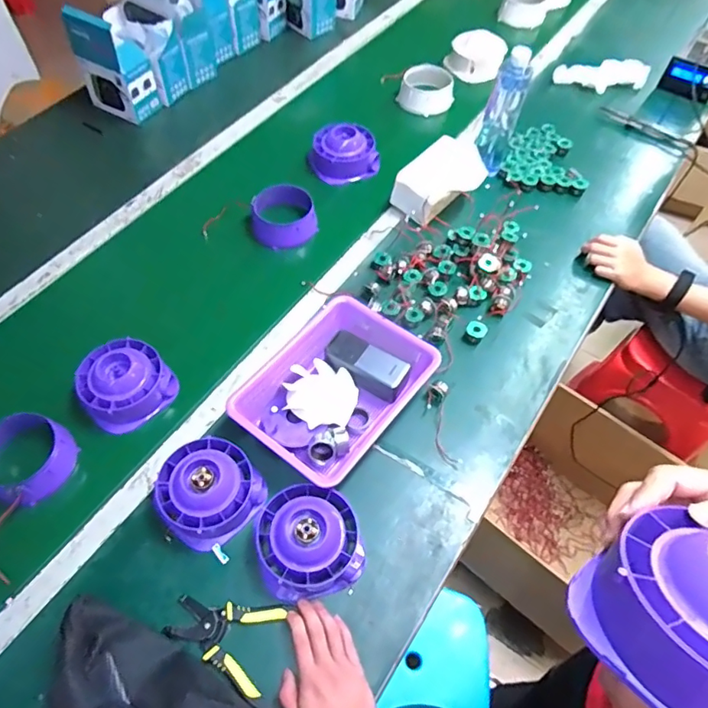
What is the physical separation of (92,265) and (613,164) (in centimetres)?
106.7

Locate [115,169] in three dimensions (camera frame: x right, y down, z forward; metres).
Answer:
(-0.521, -0.399, 1.086)

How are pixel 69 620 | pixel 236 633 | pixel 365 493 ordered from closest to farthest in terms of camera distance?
pixel 69 620 < pixel 236 633 < pixel 365 493

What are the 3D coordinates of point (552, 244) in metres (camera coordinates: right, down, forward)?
(0.362, -0.197, 0.967)

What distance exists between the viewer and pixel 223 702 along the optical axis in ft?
1.669

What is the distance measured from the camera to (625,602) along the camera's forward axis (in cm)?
32.3

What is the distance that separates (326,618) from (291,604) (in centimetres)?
4.6

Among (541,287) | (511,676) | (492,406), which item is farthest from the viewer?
(511,676)

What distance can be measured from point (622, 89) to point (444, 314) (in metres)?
0.834

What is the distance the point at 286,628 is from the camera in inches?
22.57

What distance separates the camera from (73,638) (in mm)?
487

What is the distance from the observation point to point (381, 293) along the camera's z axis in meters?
0.879

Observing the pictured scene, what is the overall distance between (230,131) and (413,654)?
1101mm

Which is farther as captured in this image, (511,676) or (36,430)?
(511,676)

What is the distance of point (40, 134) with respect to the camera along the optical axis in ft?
3.390

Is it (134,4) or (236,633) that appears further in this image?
(134,4)

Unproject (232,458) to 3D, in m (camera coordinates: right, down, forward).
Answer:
(-0.168, 0.145, 0.664)

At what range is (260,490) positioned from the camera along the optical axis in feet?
2.140

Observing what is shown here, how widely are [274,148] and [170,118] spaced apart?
0.847ft

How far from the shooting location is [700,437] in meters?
1.168

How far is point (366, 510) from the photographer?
68.6 centimetres

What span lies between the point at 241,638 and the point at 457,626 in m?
0.456

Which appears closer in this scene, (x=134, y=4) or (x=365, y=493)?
(x=365, y=493)
